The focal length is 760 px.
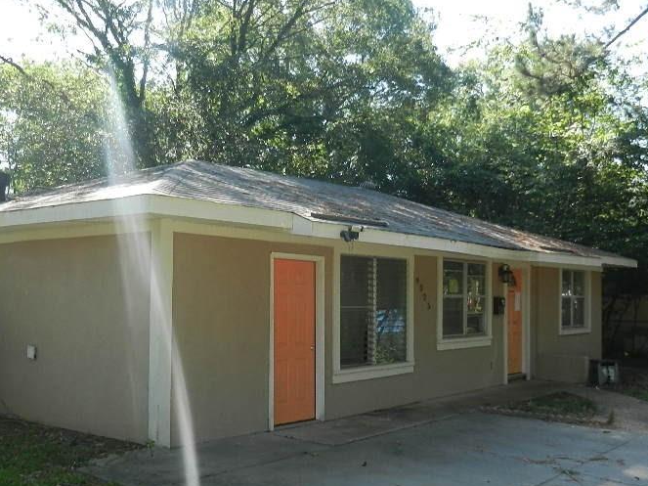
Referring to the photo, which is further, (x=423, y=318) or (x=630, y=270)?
(x=630, y=270)

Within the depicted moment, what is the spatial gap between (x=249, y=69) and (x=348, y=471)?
646 inches

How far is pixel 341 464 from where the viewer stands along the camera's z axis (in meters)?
7.24

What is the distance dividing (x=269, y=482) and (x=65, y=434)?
9.71 ft

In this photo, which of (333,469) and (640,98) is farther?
(640,98)

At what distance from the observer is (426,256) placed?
1156 centimetres

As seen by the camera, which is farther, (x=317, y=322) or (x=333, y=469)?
(x=317, y=322)

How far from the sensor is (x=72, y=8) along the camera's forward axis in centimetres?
2360

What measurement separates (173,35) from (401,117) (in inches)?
298

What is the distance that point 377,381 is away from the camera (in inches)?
413

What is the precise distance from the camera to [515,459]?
7.76 m

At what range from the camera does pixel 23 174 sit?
23.1 metres

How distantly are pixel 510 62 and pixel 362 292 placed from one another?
47.4 feet

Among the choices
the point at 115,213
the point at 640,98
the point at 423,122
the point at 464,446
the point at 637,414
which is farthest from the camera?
the point at 423,122

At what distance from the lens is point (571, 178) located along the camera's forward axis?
61.3ft

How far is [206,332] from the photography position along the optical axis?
7996mm

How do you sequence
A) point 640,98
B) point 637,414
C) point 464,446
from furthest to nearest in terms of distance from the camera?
1. point 640,98
2. point 637,414
3. point 464,446

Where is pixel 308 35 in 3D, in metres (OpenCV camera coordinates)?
(-0.50, -6.52, 23.76)

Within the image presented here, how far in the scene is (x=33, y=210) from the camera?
7593 millimetres

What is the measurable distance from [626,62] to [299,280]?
1924 centimetres

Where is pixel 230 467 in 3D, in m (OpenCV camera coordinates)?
(-0.86, 2.06, 6.95)

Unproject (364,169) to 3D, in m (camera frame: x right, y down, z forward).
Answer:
(1.21, -2.22, 23.04)

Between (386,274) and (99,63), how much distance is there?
1525cm
